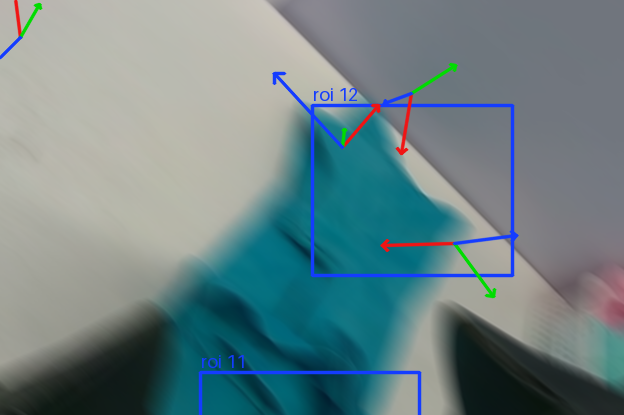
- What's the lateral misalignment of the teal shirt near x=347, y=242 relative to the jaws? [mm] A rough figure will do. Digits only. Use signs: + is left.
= -21
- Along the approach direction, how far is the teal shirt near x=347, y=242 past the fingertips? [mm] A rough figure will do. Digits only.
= 217
